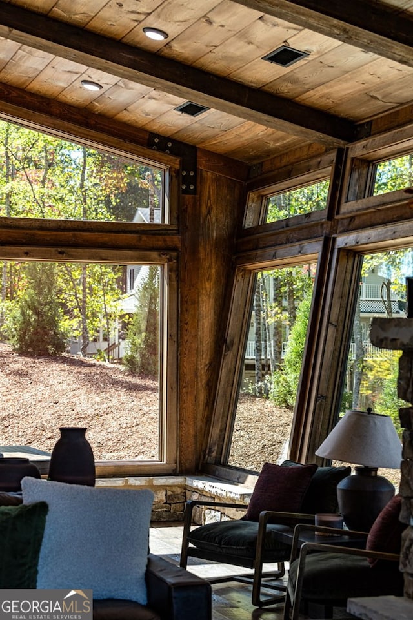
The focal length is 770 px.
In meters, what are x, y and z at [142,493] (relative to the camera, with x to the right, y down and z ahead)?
(-0.26, 0.74, 3.10)

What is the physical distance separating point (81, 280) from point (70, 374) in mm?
856

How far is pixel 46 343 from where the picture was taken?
6883 millimetres

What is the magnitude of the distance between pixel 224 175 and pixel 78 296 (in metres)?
1.75

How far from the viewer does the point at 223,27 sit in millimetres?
4746

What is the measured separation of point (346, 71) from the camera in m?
5.01

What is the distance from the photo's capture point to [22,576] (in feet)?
9.23

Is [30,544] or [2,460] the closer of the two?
[30,544]

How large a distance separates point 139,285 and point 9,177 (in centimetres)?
150

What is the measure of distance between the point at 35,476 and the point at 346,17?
309 centimetres

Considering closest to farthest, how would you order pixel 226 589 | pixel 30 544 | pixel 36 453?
pixel 30 544
pixel 226 589
pixel 36 453

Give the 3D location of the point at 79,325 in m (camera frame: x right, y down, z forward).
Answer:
(-1.15, 0.14, 6.96)

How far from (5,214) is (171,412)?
2.31m

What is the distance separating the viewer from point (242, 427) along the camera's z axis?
696 cm

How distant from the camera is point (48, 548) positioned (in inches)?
115

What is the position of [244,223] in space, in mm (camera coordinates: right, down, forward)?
(359, -806, 7207)

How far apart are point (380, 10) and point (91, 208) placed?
3572mm

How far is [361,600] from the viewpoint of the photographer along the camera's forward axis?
2.92 metres

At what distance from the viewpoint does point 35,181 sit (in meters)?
6.86

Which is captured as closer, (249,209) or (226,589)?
(226,589)

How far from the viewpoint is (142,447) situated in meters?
7.09

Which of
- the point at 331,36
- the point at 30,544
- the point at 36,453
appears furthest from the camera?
the point at 36,453

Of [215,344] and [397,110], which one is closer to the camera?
[397,110]
